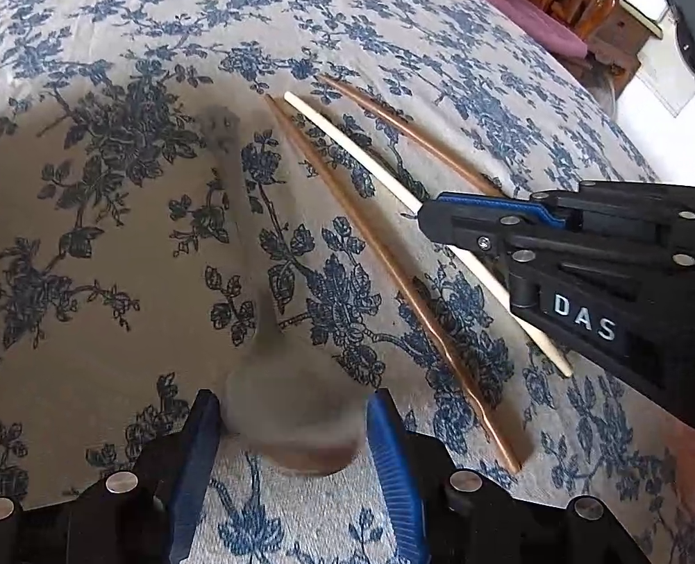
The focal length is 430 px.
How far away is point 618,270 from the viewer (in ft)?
0.317

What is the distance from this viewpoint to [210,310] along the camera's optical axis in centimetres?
14.0

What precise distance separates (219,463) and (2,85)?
236 millimetres

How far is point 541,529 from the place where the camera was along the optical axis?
67 millimetres

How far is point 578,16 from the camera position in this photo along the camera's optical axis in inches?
38.52

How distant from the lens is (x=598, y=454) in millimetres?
158

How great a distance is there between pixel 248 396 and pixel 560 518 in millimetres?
97

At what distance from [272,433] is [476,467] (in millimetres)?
74

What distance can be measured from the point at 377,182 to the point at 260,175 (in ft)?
0.180

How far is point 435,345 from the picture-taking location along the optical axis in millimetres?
161

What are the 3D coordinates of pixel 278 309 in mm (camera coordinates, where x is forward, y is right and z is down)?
(148, -24, 10)

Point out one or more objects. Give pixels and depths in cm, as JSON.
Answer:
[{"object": "metal spoon", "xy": [288, 413], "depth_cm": 13.0}, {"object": "pale chopstick", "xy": [354, 151], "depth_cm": 19.7}]

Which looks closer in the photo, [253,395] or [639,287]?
[639,287]

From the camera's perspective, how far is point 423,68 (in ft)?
0.917

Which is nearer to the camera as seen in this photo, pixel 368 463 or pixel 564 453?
pixel 368 463

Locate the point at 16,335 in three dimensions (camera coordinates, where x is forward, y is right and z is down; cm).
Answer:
(11.2, -11.1, 1.8)

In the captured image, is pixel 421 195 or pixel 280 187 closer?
pixel 280 187

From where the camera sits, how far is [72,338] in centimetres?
11.9
